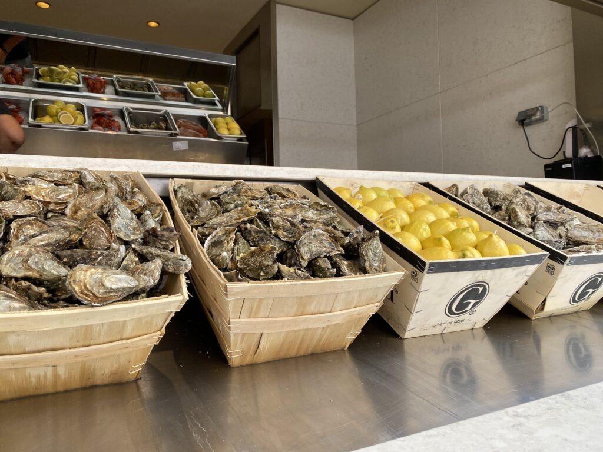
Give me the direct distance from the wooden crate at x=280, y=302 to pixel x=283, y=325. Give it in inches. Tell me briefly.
Close to 1.9 inches.
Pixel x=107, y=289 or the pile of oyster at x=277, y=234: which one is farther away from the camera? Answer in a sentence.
It's the pile of oyster at x=277, y=234.
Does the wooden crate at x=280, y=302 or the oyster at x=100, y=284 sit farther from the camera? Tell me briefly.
Looks like the wooden crate.
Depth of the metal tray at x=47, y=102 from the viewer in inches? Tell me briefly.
89.6 inches.
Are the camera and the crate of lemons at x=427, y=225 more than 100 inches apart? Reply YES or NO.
NO
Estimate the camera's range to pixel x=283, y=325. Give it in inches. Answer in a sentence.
The camera is 34.0 inches from pixel x=283, y=325.
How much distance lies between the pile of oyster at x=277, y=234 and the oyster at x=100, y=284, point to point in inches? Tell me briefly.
Looks like 12.8 inches.
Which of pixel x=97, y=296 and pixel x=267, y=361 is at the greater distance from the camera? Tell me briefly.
Probably pixel x=267, y=361.
